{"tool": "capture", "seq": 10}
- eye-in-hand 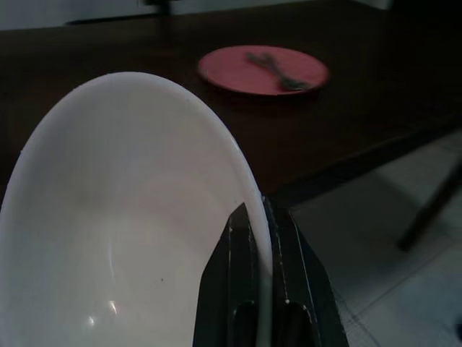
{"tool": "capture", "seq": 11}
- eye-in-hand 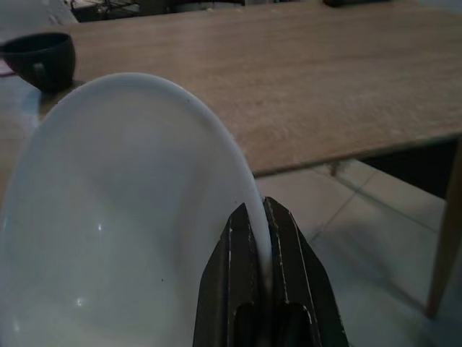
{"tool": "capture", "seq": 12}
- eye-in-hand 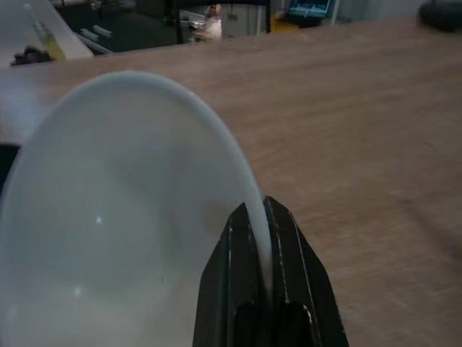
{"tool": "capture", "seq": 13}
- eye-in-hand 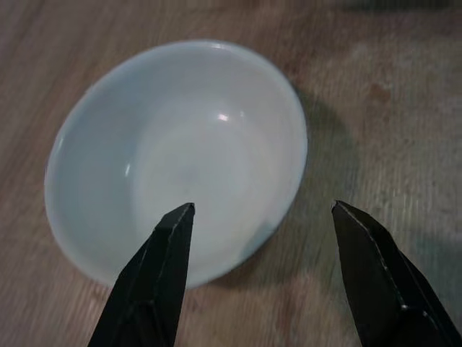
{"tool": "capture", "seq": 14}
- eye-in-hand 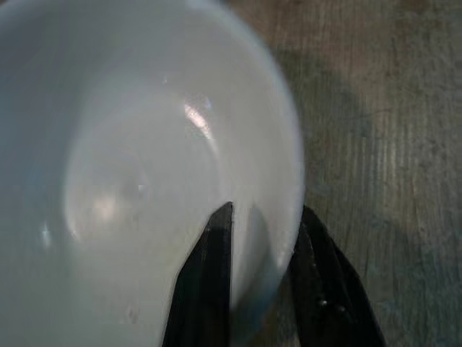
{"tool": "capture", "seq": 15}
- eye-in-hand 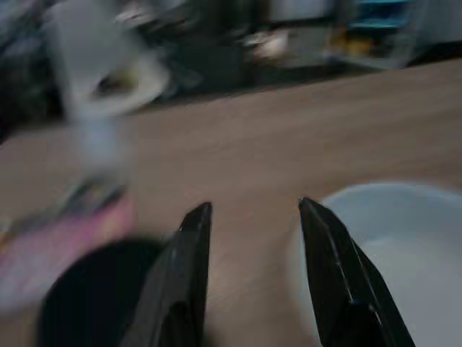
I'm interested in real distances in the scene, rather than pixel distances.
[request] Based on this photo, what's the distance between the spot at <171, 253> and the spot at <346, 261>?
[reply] Looks like 44mm.
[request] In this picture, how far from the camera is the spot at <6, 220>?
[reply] That's 305mm.
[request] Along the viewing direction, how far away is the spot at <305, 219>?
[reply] I'd say 101mm.
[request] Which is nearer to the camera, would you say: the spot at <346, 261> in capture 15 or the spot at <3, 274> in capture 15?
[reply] The spot at <346, 261> in capture 15 is closer to the camera.
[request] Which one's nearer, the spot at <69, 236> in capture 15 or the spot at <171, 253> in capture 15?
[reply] Should be the spot at <171, 253> in capture 15.
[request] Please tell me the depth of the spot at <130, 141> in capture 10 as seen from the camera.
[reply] Close to 127mm.
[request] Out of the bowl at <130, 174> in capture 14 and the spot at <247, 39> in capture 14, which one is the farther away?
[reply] That would be the bowl at <130, 174> in capture 14.
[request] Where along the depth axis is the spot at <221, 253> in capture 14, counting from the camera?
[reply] Approximately 77mm.
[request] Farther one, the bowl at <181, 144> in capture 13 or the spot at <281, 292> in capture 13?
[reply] the bowl at <181, 144> in capture 13
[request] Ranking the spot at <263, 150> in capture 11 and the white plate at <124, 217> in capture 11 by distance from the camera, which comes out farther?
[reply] The spot at <263, 150> in capture 11.
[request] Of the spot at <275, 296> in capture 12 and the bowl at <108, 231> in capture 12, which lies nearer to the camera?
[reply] The spot at <275, 296> in capture 12 is in front.
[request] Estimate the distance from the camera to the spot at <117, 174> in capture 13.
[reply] About 209mm from the camera.
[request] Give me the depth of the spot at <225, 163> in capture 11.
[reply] Looks like 98mm.
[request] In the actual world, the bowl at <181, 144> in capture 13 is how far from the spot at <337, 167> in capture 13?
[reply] Just about 108mm.
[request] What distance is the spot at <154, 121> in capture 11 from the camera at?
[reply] I'd estimate 122mm.
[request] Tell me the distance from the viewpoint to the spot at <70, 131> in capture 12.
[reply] It's about 131mm away.
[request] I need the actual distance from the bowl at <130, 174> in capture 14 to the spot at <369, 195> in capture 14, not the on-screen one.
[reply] Just about 101mm.
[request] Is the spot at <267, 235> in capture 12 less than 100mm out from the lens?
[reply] yes
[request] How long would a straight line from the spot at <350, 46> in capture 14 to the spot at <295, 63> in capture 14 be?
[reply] roughly 27mm
